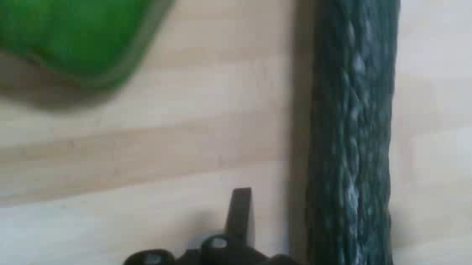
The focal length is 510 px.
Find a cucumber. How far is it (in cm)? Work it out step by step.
Pixel: (348, 216)
Opposite edges: (313, 96), (392, 98)
Span in the image = sqrt((392 - 313)^2 + (98 - 96)^2) = 79 px
True span: about 3.3 cm
Distance from the camera = focal length * true span / span in the image = 510 * 3.3 / 79 = 21.3 cm
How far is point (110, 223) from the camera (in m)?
0.21
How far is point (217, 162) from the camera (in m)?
0.23
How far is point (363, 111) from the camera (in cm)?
20.8
